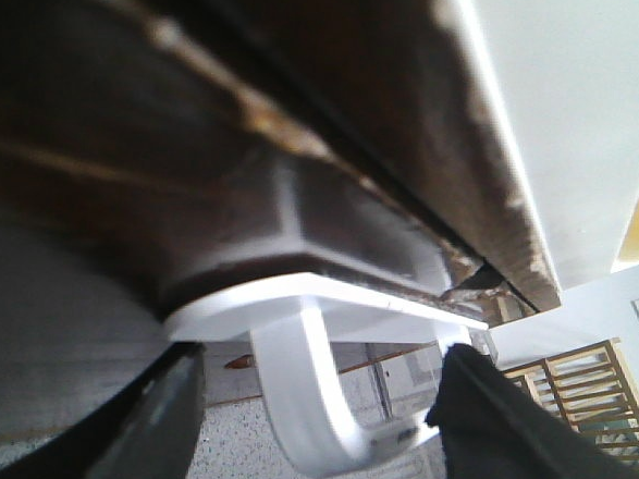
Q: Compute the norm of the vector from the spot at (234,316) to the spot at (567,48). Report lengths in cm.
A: Roughly 6.5cm.
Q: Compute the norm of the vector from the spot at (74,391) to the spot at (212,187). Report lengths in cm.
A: Roughly 10.4cm.
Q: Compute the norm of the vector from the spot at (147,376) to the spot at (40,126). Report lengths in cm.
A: Roughly 5.9cm.
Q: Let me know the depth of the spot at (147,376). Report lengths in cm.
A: Roughly 9.3cm.
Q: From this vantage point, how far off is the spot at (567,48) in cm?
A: Roughly 6.6cm.
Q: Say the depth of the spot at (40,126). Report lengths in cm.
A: Roughly 4.4cm.
